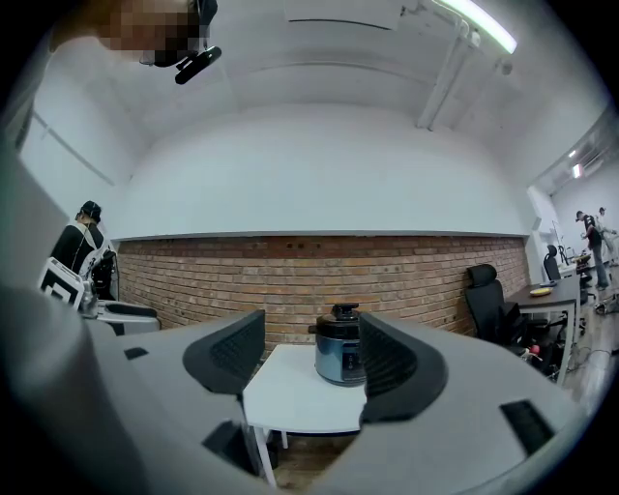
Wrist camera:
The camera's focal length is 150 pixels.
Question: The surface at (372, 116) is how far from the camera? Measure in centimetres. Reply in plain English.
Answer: The z-distance from the camera to the surface at (372, 116) is 123.0 centimetres.

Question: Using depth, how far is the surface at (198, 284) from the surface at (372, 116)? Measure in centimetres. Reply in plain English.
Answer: The direct distance between the surface at (198, 284) and the surface at (372, 116) works out to 227.6 centimetres.

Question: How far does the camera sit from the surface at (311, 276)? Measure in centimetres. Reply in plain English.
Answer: The camera sees the surface at (311, 276) at a depth of 91.0 centimetres.

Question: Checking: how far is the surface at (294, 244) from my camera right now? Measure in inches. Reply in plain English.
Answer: The depth of the surface at (294, 244) is 38.6 inches.

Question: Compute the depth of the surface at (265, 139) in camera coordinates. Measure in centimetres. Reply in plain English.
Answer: The surface at (265, 139) lies at roughly 106.1 centimetres from the camera.

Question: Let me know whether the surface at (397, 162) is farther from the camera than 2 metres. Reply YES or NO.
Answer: NO

